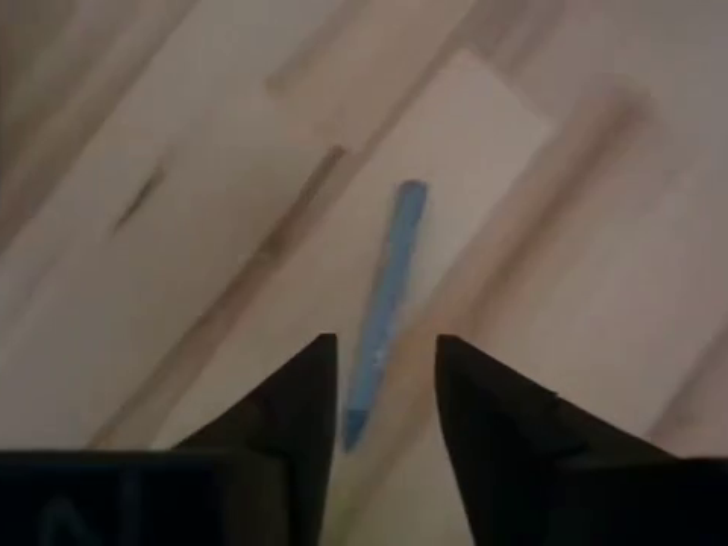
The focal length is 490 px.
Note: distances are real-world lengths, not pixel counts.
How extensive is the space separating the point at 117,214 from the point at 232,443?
0.113 metres

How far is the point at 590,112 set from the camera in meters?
0.165

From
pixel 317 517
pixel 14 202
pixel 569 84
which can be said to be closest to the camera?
pixel 317 517

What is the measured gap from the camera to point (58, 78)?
0.469ft

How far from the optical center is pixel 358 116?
0.510 feet

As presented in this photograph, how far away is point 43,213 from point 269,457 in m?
0.131

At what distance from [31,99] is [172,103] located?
1.61 inches

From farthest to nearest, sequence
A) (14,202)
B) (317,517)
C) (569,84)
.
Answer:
(569,84)
(14,202)
(317,517)

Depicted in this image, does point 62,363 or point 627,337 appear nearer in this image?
point 62,363

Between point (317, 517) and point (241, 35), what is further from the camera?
point (241, 35)

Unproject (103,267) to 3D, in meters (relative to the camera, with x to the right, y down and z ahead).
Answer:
(-0.080, -0.002, 0.148)

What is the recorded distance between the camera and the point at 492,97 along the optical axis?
16.1cm

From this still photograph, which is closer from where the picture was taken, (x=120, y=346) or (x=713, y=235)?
(x=120, y=346)

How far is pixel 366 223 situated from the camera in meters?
0.158

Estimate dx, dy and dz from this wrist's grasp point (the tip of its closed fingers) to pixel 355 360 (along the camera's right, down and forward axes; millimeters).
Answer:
(-10, 8, 51)

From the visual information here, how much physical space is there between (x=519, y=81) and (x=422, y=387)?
0.346 ft

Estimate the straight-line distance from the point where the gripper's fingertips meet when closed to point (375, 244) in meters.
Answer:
0.057

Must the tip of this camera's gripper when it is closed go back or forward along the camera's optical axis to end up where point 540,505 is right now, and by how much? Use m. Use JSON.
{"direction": "back", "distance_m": 0.048}

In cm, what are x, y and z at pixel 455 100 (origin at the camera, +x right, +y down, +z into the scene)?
(2.9, -5.5, 15.9)

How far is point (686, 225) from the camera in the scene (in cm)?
17.3

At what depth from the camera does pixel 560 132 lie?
0.540 feet

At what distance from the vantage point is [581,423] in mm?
67

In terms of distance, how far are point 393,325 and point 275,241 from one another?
4.7cm

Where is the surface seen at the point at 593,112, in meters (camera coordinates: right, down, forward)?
(0.077, -0.053, 0.165)

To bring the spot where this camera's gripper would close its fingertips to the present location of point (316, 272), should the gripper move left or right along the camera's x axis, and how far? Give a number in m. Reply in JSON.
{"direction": "left", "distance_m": 0.022}

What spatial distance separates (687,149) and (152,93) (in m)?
0.178

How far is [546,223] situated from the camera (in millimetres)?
166
